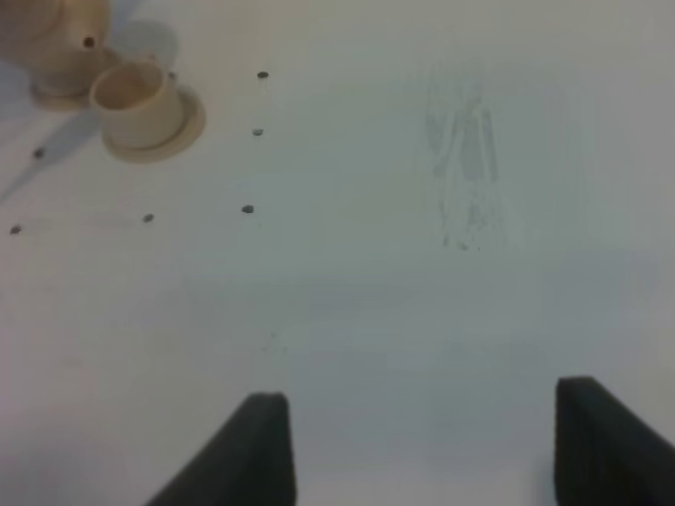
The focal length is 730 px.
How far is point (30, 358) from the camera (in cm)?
43.7
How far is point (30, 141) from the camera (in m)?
0.56
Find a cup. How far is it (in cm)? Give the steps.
Position in the image: (127, 96)
Edges: (122, 63), (167, 154)
Size in the image = √((167 − 122)² + (154 − 63)²) = 102 px
Real size ≈ 7.3 cm
Depth = focal length × real size / size in the image = 730 × 7.3 / 102 = 52.2 cm
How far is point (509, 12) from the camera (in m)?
0.60
